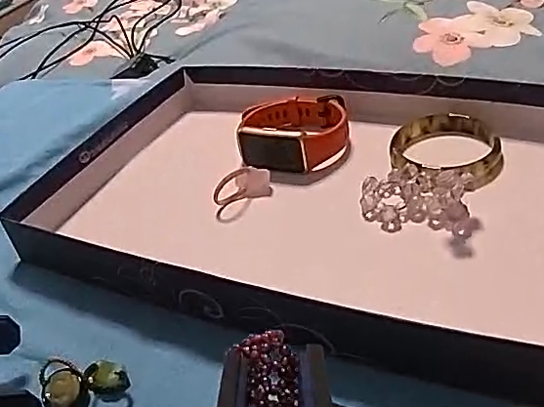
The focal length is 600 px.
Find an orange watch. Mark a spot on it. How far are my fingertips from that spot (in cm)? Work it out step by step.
Where the fingertips would meet: at (272, 388), depth ≈ 12.9 cm
Orange watch: at (294, 135), depth ≈ 32.0 cm
Ahead = object depth - fingertip depth = 32.0 - 12.9 = 19.1 cm
Right of the fingertips ≈ 1.3 cm
Down from the fingertips ≈ -8.4 cm
Straight-line distance = √(ahead² + right² + down²) = √(19.1² + 1.3² + (-8.4)²) = 20.9 cm
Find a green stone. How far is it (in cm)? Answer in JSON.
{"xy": [104, 377], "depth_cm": 23.5}
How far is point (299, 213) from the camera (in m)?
0.305
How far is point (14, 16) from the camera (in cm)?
225.3
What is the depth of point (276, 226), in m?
0.301
